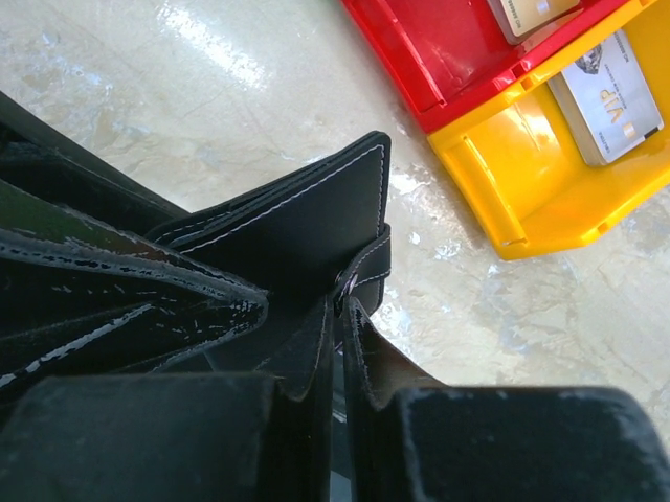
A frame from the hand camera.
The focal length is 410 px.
How far from the camera would you say pixel [447, 223] is in centimetres? ~35.1 cm
delta depth pixel [235, 83] vs pixel [69, 160] in centimetres? ~23.1 cm
Compute the depth of pixel [238, 284] in camera coordinates. (in centimetres) ~10.8 cm
